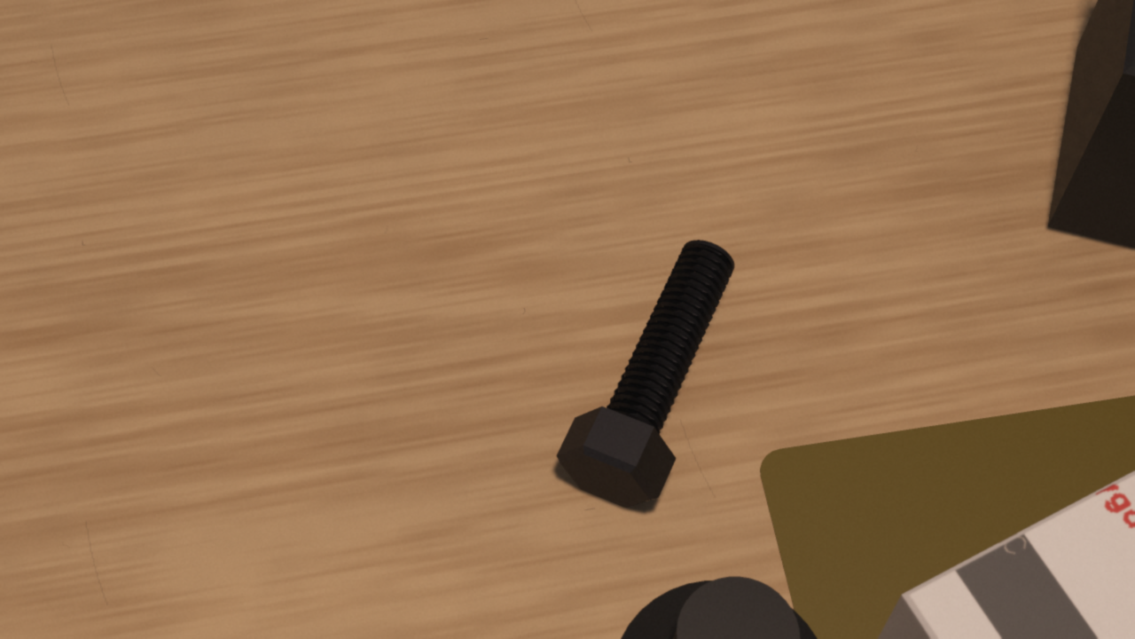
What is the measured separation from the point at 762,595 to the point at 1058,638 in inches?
6.26

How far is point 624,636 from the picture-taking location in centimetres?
46.2

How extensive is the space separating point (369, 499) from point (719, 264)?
0.142m

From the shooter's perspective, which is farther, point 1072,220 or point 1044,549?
point 1072,220

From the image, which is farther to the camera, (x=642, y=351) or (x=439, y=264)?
(x=439, y=264)

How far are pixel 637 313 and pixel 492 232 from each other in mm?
61

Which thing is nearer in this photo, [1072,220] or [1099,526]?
[1099,526]

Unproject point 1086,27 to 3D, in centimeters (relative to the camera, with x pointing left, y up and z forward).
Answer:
(-19.6, 11.1, 66.3)

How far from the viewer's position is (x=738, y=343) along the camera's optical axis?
0.609 metres

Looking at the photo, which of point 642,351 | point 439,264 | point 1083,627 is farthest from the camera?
point 439,264

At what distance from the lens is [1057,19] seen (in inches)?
26.97

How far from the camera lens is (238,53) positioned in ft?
2.183

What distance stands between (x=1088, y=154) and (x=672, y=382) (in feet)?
0.533

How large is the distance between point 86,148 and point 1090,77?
363mm

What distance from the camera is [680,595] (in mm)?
461

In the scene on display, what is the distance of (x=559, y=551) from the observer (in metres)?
0.569

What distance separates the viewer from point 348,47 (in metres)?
0.668

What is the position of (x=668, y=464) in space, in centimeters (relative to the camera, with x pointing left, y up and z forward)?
(-3.2, -4.7, 56.6)

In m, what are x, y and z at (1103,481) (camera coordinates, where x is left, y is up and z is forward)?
(-0.179, -0.054, 0.586)

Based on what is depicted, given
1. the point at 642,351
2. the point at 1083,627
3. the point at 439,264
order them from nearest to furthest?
the point at 1083,627 → the point at 642,351 → the point at 439,264

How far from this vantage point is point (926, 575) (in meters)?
0.568

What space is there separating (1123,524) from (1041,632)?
0.080ft

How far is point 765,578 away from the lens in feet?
1.859
